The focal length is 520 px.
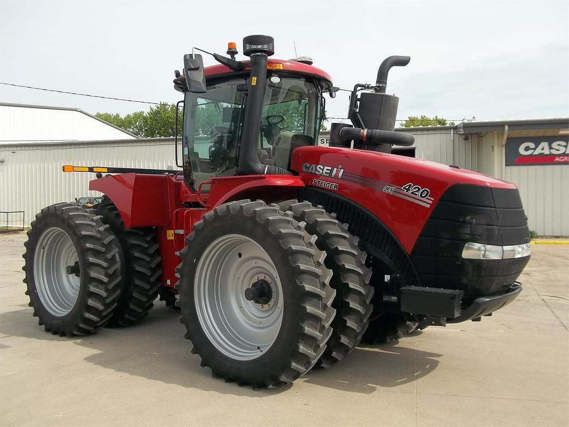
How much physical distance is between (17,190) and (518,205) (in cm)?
2348

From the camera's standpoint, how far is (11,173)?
23.2 metres

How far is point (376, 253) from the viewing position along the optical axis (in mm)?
4254

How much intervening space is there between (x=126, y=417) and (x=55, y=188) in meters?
20.7

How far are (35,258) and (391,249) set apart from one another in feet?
14.4

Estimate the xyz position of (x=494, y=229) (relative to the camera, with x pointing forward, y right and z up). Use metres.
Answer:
(3.89, 1.59, -0.12)

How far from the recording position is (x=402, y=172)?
4.11 m

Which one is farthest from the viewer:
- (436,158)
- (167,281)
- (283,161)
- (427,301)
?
(436,158)

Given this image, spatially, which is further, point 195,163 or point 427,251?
point 195,163

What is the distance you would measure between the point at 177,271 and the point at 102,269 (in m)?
1.36

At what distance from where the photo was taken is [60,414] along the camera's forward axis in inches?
145

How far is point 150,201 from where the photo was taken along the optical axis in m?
5.99

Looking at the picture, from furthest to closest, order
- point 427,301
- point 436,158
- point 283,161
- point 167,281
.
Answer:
point 436,158, point 167,281, point 283,161, point 427,301

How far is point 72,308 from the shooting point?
5660 mm

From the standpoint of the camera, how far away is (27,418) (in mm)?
3643

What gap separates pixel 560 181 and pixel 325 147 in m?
14.4

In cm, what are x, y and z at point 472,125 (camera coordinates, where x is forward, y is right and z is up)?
(1611, 586, 274)

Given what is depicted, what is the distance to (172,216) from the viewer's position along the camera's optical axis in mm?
6016

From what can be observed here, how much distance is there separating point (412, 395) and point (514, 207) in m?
1.69

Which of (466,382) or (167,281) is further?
(167,281)

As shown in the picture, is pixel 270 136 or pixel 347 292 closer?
pixel 347 292

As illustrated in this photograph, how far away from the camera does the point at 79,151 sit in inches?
863

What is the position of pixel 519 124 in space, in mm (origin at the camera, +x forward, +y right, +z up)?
(15953, 7251, 2742)
